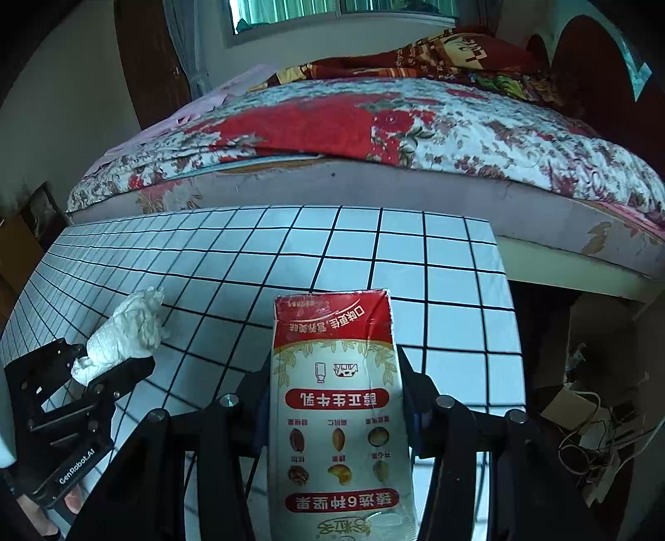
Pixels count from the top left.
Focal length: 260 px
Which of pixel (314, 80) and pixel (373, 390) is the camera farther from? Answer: pixel (314, 80)
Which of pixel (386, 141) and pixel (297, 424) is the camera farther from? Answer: pixel (386, 141)
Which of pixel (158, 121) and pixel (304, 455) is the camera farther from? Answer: pixel (158, 121)
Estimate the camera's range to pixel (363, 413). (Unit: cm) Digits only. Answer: 8.2
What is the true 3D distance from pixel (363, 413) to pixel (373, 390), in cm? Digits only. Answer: 1.0
